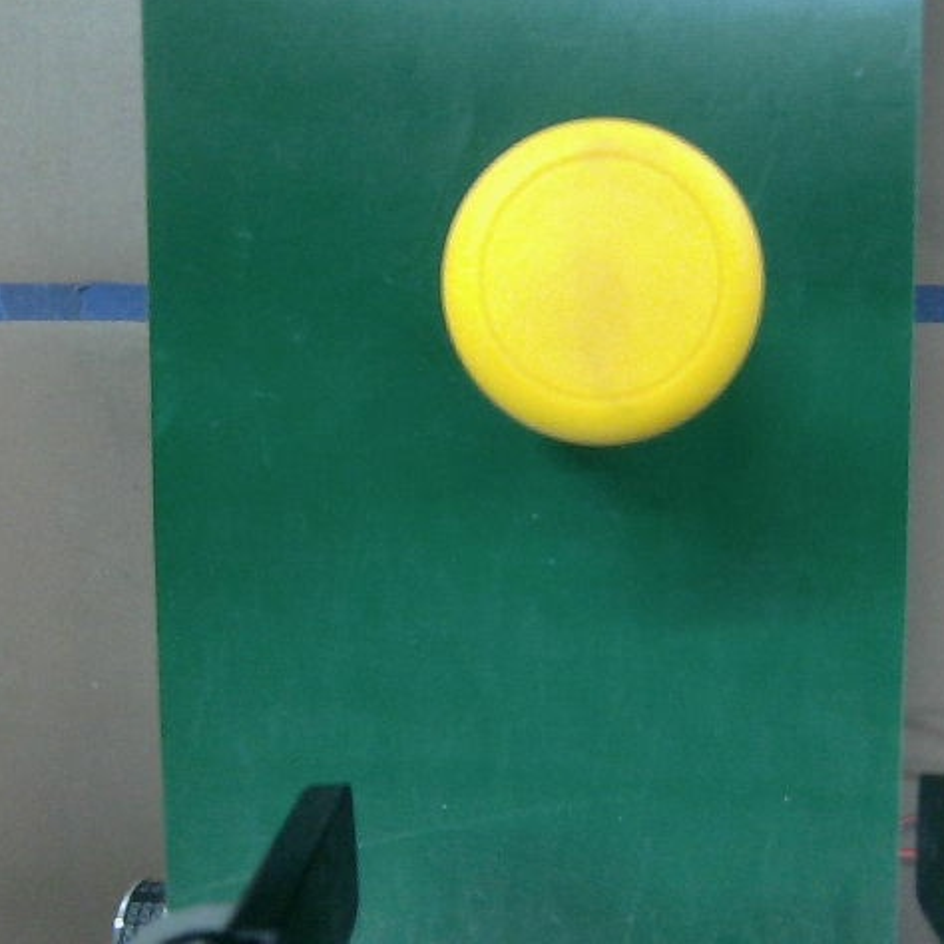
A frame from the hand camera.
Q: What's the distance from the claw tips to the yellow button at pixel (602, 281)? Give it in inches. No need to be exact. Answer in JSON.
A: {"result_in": 3}
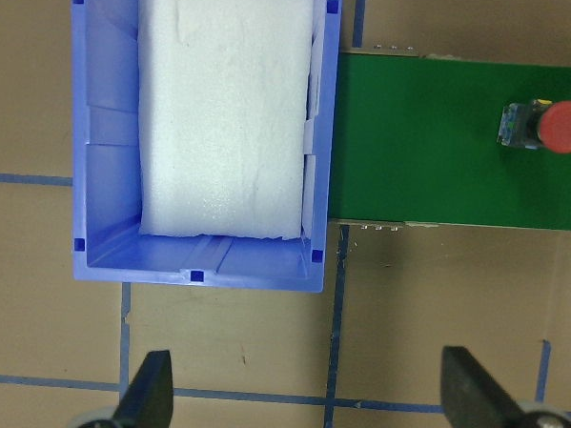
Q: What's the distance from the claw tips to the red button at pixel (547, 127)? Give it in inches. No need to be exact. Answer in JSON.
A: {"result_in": 11}
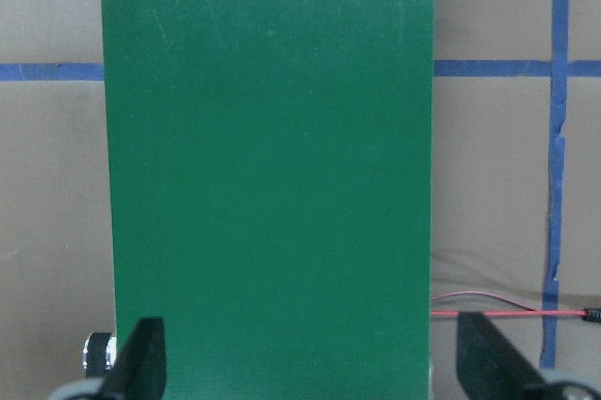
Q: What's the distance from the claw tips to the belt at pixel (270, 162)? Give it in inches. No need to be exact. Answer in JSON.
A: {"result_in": 3}
